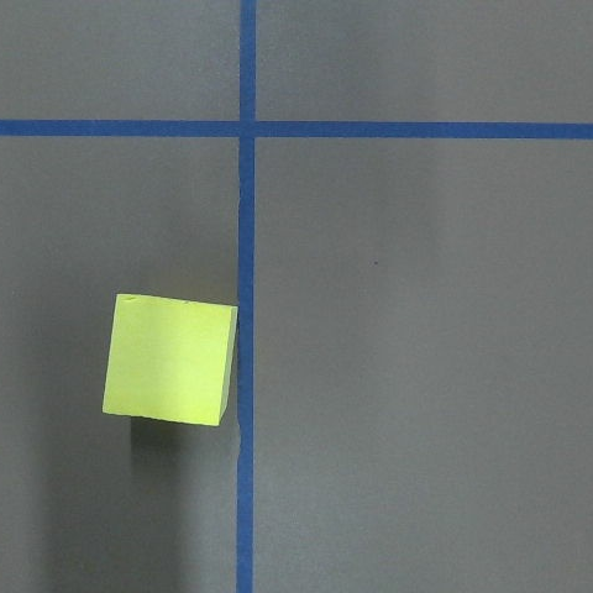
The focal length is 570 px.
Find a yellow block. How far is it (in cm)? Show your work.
Pixel: (169, 360)
Endpoints: (163, 421), (178, 299)
Span in the image = √((178 − 163)² + (421 − 299)²) = 123 px
Actual span ≈ 6.3 cm
Distance from the camera = focal length × actual span / span in the image = 570 × 6.3 / 123 = 29.2 cm
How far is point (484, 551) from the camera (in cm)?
35.8
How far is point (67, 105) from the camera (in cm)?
35.5
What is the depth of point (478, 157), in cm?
35.9
